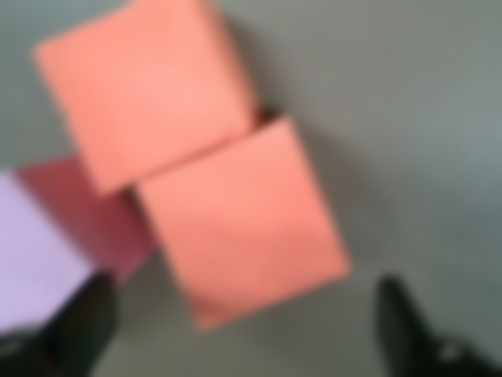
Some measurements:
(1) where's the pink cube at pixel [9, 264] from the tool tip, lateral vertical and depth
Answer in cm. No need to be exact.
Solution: 9cm to the left; 1cm up; 0cm back
